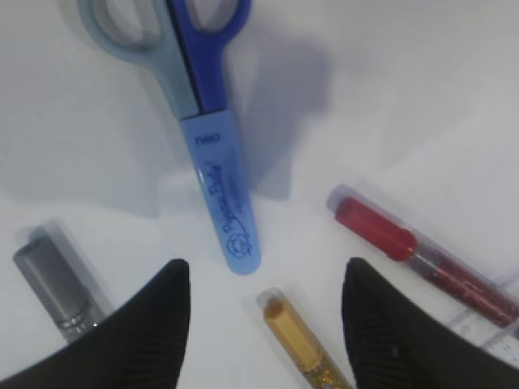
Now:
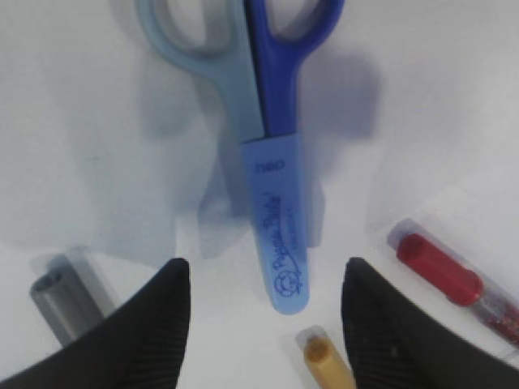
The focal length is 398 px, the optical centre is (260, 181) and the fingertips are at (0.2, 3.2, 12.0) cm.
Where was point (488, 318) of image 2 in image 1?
[425, 271]
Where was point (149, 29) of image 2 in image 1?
[91, 28]
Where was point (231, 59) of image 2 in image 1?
[164, 51]
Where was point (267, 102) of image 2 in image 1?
[197, 84]
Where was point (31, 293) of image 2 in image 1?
[13, 259]
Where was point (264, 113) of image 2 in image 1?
[197, 93]
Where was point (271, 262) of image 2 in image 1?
[221, 226]
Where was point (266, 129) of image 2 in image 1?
[200, 107]
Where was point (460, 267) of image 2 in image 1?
[397, 228]
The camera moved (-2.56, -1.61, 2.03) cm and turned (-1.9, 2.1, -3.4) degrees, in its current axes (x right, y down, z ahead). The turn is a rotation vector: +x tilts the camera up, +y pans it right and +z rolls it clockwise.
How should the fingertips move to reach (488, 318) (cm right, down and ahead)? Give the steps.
Match in image 1: (425, 271)
Lens distortion: small
Corrected for the turn = (425, 271) rotated by (1.9, -2.1, 3.4) degrees = (402, 265)
Shift in x = 402 − 488 = -86 px
Pixels from centre = 402 − 260 = 142 px
Depth = (focal length × move right − pixels from centre × move ahead) ÷ shift = (398 × (-2.56) − 142 × 2.03) ÷ (-86) = (-1018.88 − 288.26) ÷ (-86) = -1307.14 ÷ (-86) = 15.2 cm
Right of the camera = (x − centre x) × depth ÷ focal length = (488 − 260) × 15.2 ÷ 398 = 8.7 cm
Down from the camera = (y − centre y) × depth ÷ focal length = (318 − 181) × 15.2 ÷ 398 = 5.2 cm
From the fingertips = (right, down, depth) − fingertips = (8.7, 5.2, 15.2) − (0.2, 3.2, 12.0) = (8.5, 2.0, 3.2) cm
Between the fingers? no
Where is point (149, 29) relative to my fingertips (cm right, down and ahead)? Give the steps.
Match in image 1: (91, 28)
Lens distortion: small
Corrected for the turn = (91, 28) rotated by (1.9, -2.1, 3.4) degrees = (81, -1)
Shift in x = 81 − 149 = -68 px
Pixels from centre = 81 − 260 = -179 px
Depth = (focal length × move right − pixels from centre × move ahead) ÷ shift = (398 × (-2.56) − (-179) × 2.03) ÷ (-68) = (-1018.88 − (-363.37)) ÷ (-68) = -655.51 ÷ (-68) = 9.6 cm
Right of the camera = (x − centre x) × depth ÷ focal length = (149 − 260) × 9.6 ÷ 398 = -2.7 cm
Down from the camera = (y − centre y) × depth ÷ focal length = (29 − 181) × 9.6 ÷ 398 = -3.7 cm
From the fingertips = (right, down, depth) − fingertips = (-2.7, -3.7, 9.6) − (0.2, 3.2, 12.0) = (-2.9, -6.9, -2.4) cm
Between the fingers? no
